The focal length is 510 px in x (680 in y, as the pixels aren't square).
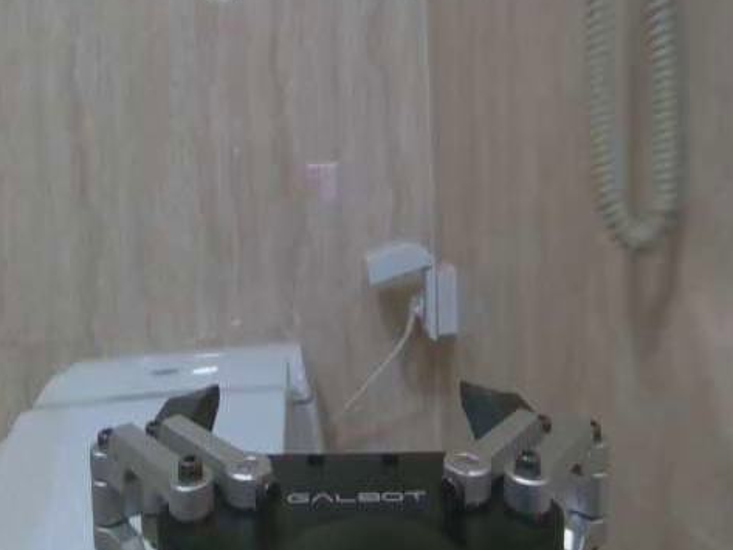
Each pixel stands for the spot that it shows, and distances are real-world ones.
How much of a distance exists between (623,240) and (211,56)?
832 millimetres

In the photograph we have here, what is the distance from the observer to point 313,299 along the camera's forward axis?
101.6 centimetres

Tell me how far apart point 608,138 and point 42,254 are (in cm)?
99.8

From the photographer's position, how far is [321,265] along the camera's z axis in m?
1.015

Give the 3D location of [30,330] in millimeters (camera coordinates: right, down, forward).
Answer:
(-665, 84, 942)

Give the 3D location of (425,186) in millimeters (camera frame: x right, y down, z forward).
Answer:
(117, -135, 1027)

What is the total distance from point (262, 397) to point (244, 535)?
582 mm

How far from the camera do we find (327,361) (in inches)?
40.22

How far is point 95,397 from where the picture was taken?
702 millimetres

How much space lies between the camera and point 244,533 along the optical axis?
11.9 centimetres

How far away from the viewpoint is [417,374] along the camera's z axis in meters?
1.032

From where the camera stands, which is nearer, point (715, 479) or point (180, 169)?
point (715, 479)

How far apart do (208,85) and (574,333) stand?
30.21 inches

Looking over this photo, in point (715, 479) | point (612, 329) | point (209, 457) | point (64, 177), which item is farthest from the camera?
point (64, 177)

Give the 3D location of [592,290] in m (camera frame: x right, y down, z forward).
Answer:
(0.200, 0.010, 0.465)

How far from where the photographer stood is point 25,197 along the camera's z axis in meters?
0.939

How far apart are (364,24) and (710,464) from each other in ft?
2.754

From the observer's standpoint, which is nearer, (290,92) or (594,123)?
(594,123)

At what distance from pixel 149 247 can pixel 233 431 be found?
1.493 ft

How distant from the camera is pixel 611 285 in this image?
43.8 cm

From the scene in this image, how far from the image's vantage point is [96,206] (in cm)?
95.3

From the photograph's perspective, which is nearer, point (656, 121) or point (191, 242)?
point (656, 121)

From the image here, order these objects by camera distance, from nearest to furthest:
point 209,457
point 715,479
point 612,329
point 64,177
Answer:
point 209,457 → point 715,479 → point 612,329 → point 64,177
